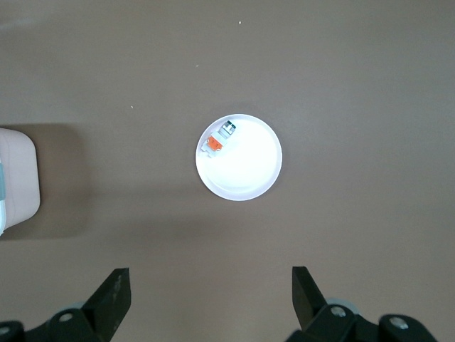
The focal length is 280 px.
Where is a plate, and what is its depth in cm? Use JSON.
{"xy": [244, 170], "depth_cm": 60.6}
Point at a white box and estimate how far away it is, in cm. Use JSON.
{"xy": [19, 185], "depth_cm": 53.2}
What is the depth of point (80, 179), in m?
0.611
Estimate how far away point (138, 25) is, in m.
0.585
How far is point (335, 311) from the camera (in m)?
0.103
